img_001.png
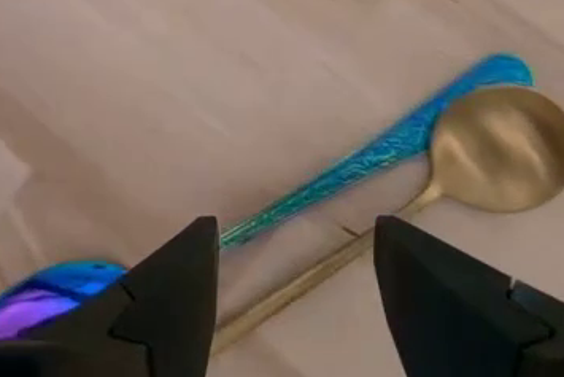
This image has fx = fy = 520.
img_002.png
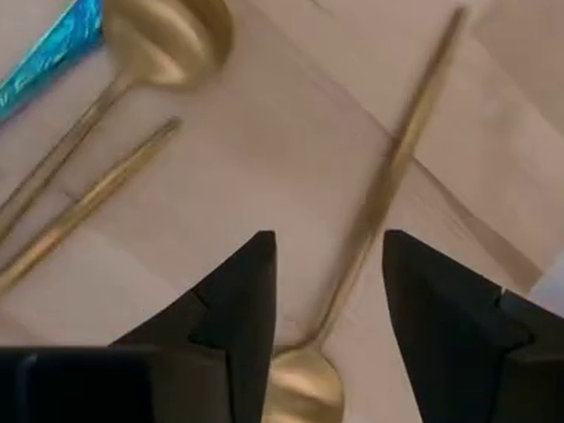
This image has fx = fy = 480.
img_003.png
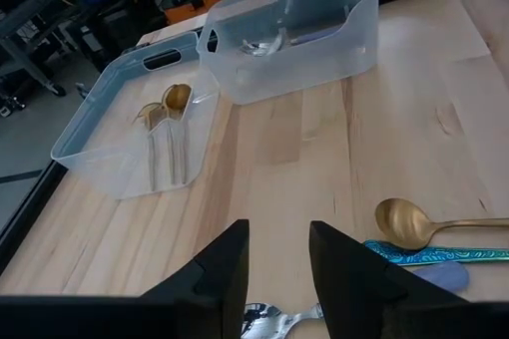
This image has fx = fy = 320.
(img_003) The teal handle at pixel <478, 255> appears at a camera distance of twenty centimetres.
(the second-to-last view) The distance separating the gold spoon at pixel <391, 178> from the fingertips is seven centimetres.
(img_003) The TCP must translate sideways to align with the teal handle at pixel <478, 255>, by thirteen centimetres right.
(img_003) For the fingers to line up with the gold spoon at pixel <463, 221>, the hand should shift thirteen centimetres right.
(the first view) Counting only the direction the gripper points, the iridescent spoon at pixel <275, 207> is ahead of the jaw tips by five centimetres.
